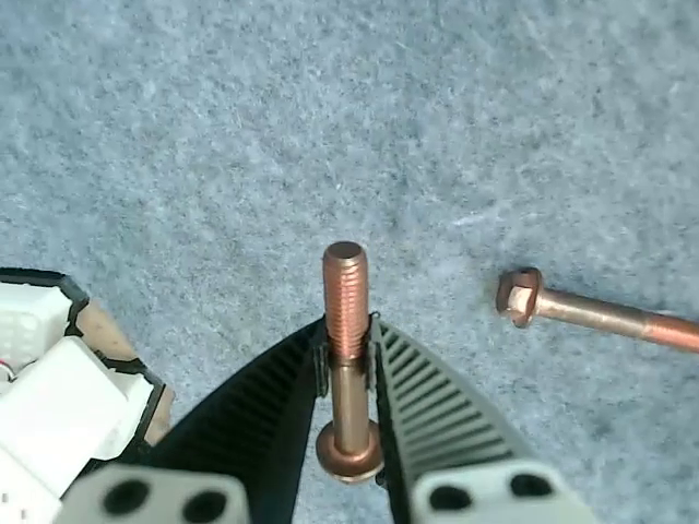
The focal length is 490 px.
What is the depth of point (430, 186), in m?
0.162
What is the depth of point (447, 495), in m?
0.076
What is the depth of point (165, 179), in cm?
18.2
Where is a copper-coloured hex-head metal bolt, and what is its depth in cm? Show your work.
Position in the image: (522, 299)
Endpoints: (497, 293), (686, 320)
Size in the image = √((686 − 497)² + (320 − 293)²) = 191 px
Physical size ≈ 6.3 cm
Depth = focal length × physical size / size in the image = 490 × 6.3 / 191 = 16.2 cm
